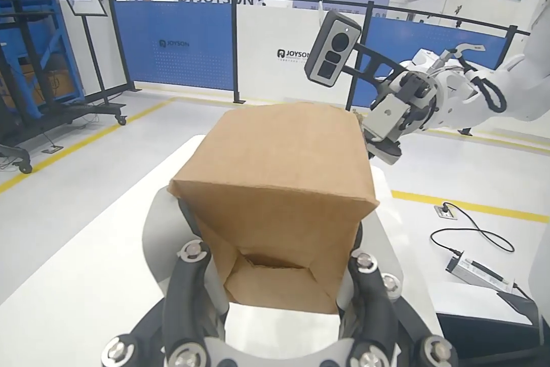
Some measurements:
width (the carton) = 78 millimeters
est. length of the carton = 109 millimeters
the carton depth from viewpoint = 93 millimeters
